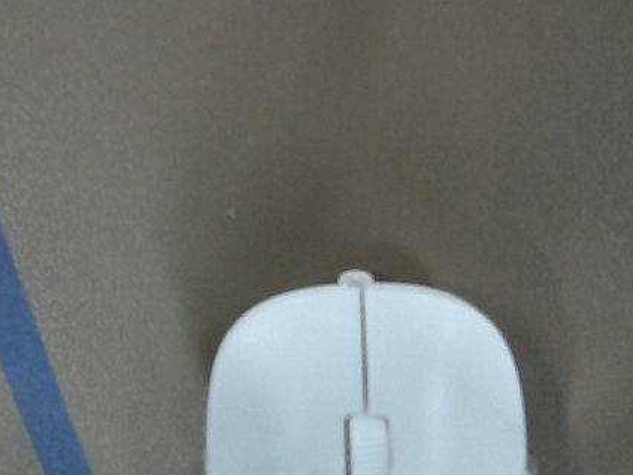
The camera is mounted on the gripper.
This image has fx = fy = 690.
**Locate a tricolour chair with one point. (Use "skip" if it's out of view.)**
skip

